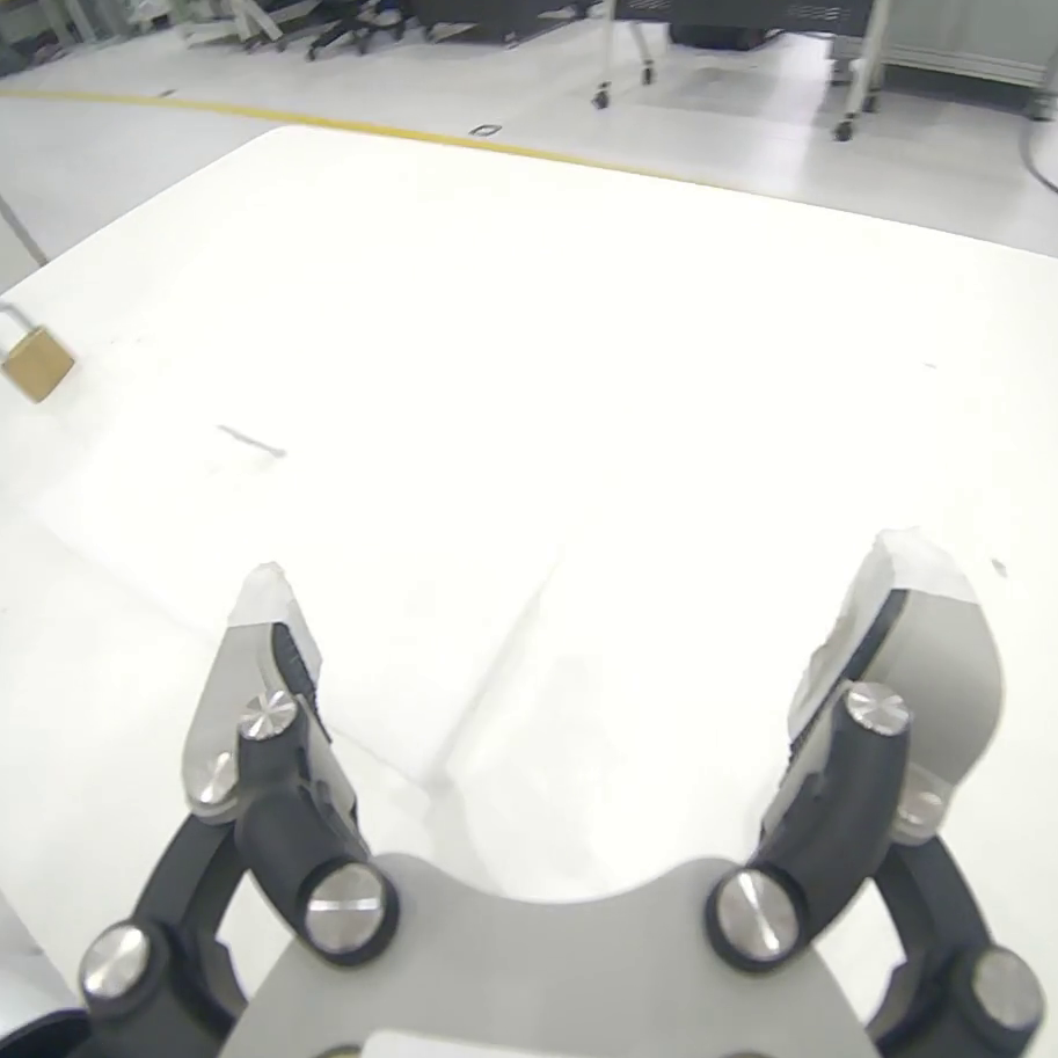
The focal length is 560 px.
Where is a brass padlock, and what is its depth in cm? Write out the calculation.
Position in the image: (36, 364)
Edges: (1, 367), (42, 326)
Size in the image = √((42 - 1)² + (367 - 326)²) = 58 px
Actual size ≈ 3.9 cm
Distance from the camera = focal length · actual size / size in the image = 560 · 3.9 / 58 = 37.7 cm
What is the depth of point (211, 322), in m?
0.40
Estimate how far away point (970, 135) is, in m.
1.87
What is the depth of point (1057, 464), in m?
0.25
